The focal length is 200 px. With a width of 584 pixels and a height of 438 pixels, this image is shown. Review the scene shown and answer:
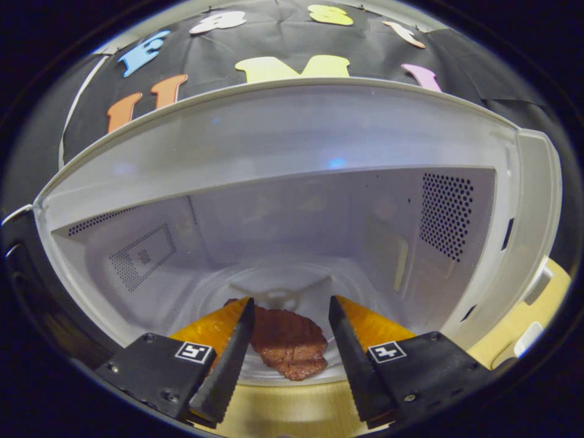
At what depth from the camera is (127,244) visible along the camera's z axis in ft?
0.51

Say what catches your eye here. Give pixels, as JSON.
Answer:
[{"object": "glass plate", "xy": [265, 292]}, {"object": "open microwave", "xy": [283, 152]}]

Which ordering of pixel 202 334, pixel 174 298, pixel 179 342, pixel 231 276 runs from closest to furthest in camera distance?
pixel 179 342 → pixel 202 334 → pixel 174 298 → pixel 231 276

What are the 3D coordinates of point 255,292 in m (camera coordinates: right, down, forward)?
(-0.048, 0.110, 0.237)

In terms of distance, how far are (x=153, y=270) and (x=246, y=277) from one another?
13.4 cm

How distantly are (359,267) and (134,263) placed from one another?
294 millimetres

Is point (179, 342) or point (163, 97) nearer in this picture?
point (179, 342)

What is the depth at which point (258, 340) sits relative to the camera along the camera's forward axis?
0.482 ft

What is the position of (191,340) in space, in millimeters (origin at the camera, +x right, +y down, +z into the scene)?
(-51, 70, 71)

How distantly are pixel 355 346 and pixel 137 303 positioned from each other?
21.5 centimetres

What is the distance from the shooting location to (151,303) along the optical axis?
16.2 cm

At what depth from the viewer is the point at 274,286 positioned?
249mm

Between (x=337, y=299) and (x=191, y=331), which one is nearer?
(x=191, y=331)

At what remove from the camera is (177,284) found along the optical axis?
22.1 centimetres

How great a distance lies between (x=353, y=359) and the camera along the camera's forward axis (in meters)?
0.06

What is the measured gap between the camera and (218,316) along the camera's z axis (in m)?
0.11

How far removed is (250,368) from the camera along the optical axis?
5.00 inches

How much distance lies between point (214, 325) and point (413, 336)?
0.364ft
